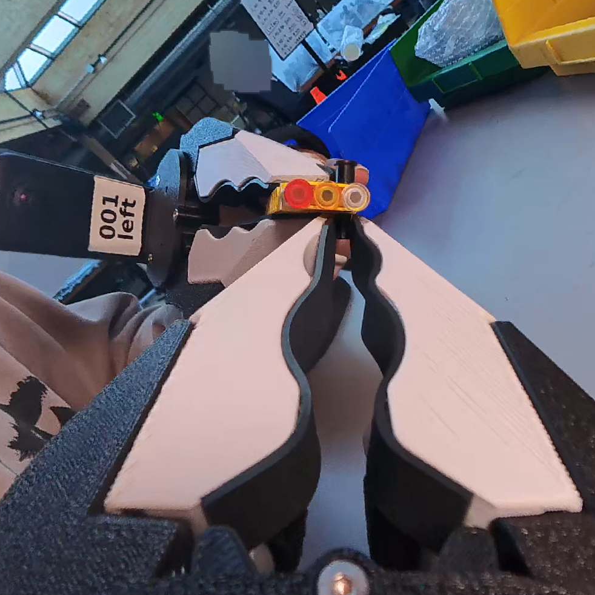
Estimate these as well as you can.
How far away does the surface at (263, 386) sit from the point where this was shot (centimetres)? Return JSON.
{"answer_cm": 8.3}
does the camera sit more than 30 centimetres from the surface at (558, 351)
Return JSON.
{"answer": false}
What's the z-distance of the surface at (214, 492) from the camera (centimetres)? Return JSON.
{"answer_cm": 6.8}
